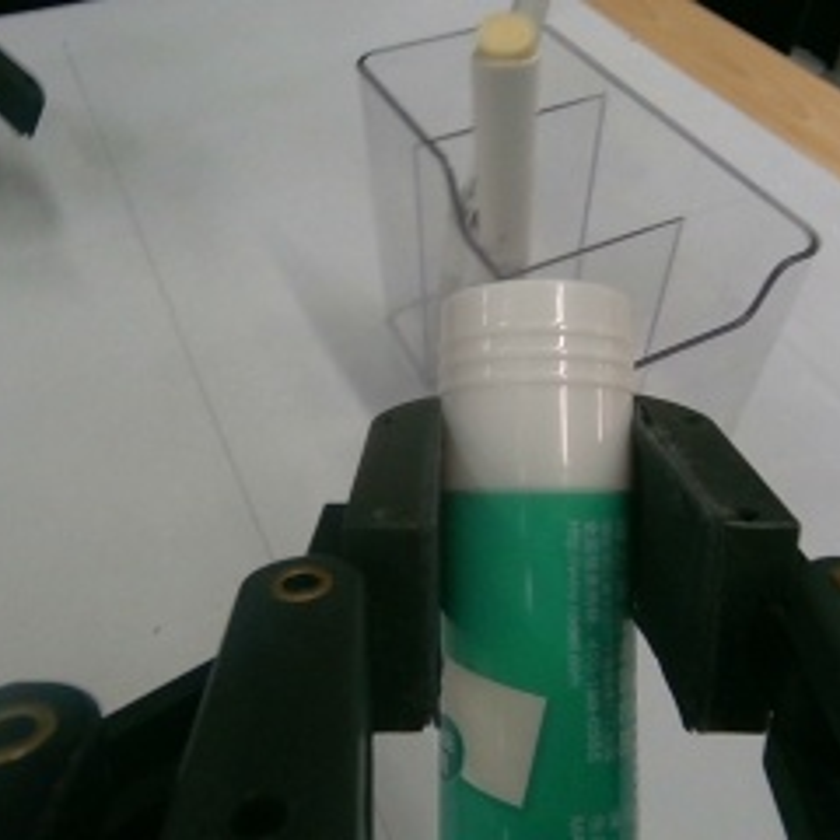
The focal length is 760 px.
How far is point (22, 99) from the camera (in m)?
0.306
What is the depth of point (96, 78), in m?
0.412
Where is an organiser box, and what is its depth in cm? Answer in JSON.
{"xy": [603, 211], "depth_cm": 23.7}
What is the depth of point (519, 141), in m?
0.149
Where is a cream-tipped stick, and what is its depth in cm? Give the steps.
Location: (505, 134)
Opposite edges: (474, 143), (533, 143)
Apparent size = 533 - 474 = 59 px
Physical size ~ 1.2 cm
Depth = focal length * physical size / apparent size = 760 * 1.2 / 59 = 15.5 cm
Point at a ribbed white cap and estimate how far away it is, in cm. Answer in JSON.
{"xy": [537, 390], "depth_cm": 9.4}
